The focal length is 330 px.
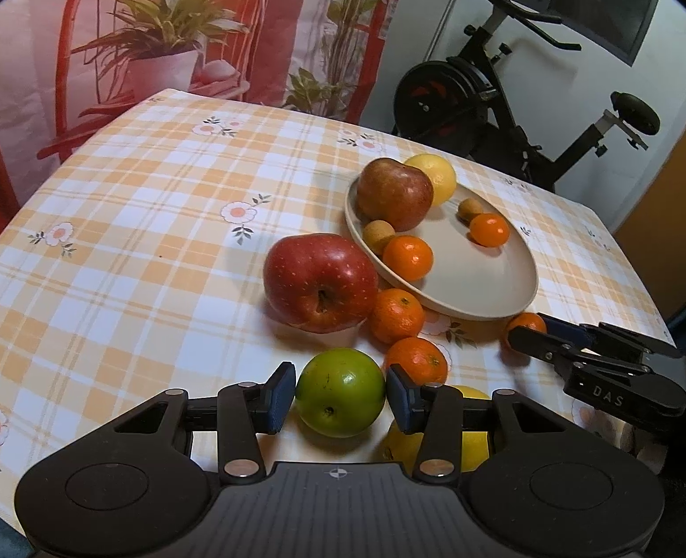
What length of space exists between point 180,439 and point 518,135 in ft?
3.877

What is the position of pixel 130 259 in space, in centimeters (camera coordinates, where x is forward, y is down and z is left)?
(21.1, -1.6, 15.9)

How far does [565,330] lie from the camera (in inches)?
8.88

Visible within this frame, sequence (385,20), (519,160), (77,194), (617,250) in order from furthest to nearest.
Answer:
(519,160) > (385,20) > (617,250) > (77,194)

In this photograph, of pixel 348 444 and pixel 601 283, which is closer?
pixel 348 444

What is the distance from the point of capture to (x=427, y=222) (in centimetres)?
32.1

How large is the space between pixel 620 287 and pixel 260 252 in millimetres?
506

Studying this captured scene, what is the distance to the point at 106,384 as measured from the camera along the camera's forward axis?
0.151m

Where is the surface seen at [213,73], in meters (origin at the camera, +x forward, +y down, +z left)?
(0.530, -0.409, 0.253)

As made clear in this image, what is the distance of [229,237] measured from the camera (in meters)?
0.250

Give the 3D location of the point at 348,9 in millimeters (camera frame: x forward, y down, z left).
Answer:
(652, -702, -18)

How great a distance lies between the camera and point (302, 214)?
0.952 feet

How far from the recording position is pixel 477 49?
1.006 meters

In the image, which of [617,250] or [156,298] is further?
[617,250]

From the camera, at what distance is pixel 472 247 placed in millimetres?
315

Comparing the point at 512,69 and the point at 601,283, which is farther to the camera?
the point at 512,69

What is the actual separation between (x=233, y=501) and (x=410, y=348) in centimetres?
14.9

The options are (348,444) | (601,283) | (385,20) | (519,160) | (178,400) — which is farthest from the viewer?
(519,160)

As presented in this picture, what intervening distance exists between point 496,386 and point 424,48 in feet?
5.508

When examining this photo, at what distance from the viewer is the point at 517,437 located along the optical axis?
6.5 centimetres

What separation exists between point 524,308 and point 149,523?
27.1cm

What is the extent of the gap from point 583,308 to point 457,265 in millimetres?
183

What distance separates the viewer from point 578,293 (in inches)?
12.86
